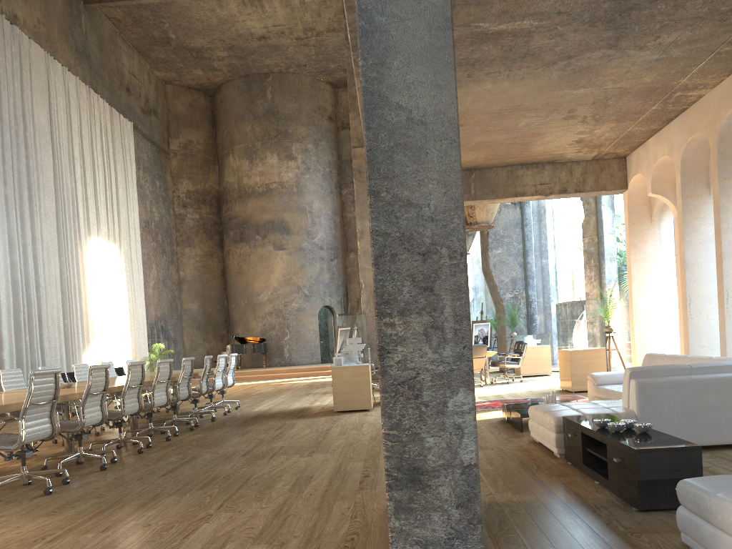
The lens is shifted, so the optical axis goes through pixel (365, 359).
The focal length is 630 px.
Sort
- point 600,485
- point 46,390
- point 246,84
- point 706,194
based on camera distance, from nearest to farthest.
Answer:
point 600,485, point 46,390, point 706,194, point 246,84

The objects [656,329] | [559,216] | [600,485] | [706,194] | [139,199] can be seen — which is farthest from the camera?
[559,216]

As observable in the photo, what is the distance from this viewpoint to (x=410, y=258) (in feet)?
9.66

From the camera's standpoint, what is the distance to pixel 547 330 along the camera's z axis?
2779 centimetres

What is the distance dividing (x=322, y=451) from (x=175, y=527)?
8.40 feet

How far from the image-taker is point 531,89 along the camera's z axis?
7214mm

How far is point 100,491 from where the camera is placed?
5.12 m

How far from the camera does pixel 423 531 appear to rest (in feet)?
9.78

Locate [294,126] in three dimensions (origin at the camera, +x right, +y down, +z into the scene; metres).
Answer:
(-2.76, -8.94, 24.16)

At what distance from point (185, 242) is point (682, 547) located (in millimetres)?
23967

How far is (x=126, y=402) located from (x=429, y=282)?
16.8ft

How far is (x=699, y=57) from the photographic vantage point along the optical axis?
6.62 metres

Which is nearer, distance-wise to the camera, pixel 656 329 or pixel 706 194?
pixel 706 194

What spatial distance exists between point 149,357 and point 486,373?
12.5m

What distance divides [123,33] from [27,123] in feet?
26.2

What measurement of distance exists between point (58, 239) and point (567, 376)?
12452 millimetres

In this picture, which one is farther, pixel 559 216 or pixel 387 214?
pixel 559 216

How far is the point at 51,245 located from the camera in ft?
49.6

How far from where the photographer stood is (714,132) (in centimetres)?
758

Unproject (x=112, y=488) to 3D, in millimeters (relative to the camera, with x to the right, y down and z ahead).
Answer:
(-2100, 1070, 5206)

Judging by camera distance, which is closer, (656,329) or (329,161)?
(656,329)

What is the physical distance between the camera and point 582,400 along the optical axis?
30.5 feet

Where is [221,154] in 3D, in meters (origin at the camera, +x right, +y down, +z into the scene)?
(-5.82, -8.25, 25.24)
